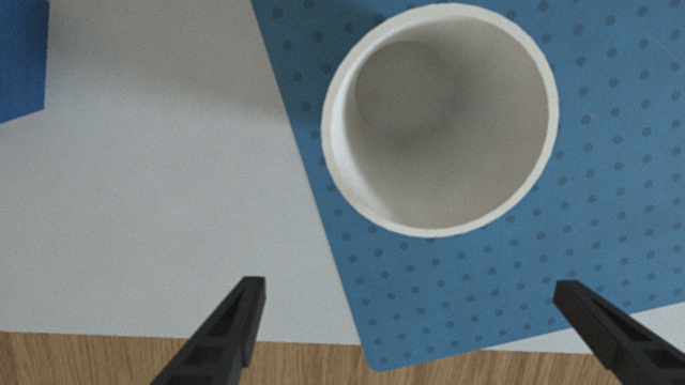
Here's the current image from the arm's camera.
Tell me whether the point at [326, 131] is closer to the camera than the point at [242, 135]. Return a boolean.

true

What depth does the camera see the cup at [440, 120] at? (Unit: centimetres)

I'd estimate 22 centimeters.

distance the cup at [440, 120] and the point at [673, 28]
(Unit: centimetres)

It's about 11 centimeters.

